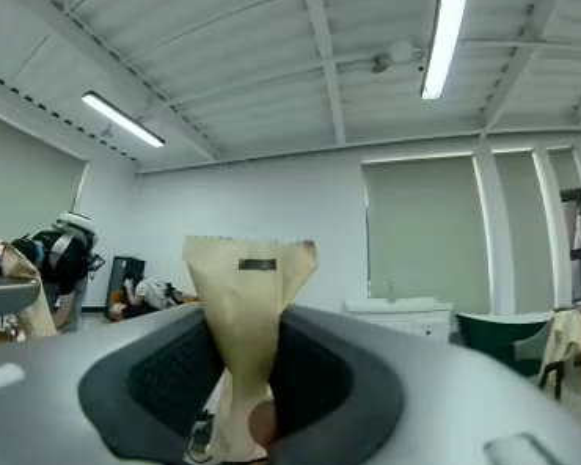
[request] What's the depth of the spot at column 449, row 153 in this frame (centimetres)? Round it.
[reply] The spot at column 449, row 153 is at a depth of 269 centimetres.
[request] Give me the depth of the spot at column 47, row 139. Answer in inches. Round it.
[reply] From the lens, the spot at column 47, row 139 is about 82 inches away.
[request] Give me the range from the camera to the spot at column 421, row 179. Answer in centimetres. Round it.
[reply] The camera sees the spot at column 421, row 179 at a depth of 277 centimetres.
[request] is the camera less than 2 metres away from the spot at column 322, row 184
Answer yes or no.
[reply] No.
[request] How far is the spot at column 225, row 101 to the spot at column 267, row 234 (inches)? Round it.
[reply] In the real scene, the spot at column 225, row 101 and the spot at column 267, row 234 are separated by 67 inches, point to point.
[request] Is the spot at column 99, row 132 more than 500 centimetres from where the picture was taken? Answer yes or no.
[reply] No.
